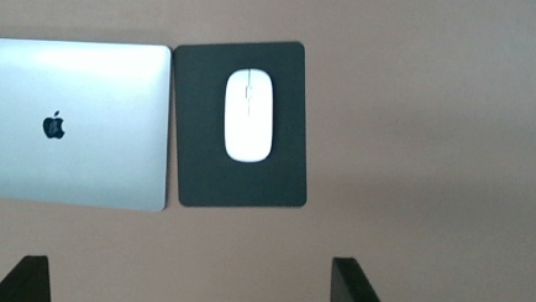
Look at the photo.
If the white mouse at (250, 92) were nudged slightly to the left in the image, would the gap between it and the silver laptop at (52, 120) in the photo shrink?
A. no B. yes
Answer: B.
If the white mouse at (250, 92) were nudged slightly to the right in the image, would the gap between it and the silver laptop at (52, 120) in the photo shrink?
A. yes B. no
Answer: B.
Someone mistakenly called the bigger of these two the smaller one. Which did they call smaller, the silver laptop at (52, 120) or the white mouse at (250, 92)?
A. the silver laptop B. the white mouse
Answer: A.
